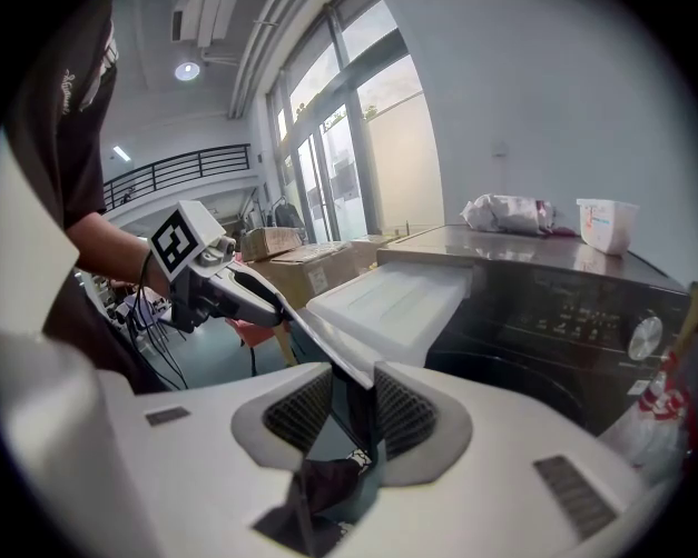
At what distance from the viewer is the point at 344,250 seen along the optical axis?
2.589 feet

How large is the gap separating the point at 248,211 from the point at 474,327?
207.60 inches

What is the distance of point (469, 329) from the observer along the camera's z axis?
0.24 metres

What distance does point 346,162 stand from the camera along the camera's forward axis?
6.012 ft

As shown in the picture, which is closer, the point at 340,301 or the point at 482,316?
the point at 340,301

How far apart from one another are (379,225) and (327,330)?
1.86m

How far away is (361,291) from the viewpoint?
203 mm

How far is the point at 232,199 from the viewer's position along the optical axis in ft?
12.91

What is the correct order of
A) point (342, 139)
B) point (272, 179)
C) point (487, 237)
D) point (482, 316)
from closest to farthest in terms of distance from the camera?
point (482, 316), point (487, 237), point (342, 139), point (272, 179)

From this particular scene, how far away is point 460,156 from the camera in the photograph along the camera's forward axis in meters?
0.75

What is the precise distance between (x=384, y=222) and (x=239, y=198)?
14.712 ft

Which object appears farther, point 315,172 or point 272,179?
point 272,179

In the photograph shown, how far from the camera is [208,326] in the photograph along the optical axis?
6.230 ft

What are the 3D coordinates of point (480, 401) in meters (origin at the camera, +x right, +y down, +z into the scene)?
(0.049, 0.047, 0.045)

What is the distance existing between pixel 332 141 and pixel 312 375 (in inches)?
102.57

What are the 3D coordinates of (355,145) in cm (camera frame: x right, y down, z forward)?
(6.8, -152.7, 161.4)

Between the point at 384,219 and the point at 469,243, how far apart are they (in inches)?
62.97

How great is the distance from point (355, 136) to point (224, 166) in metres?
3.92

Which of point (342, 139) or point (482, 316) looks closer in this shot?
point (482, 316)

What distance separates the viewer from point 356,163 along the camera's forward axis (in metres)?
1.70

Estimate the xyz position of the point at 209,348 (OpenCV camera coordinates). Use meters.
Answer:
(-1.519, 0.754, 1.454)

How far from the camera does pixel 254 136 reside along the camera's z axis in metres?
3.15

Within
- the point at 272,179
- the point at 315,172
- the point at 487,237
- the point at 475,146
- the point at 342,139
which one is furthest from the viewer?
the point at 272,179
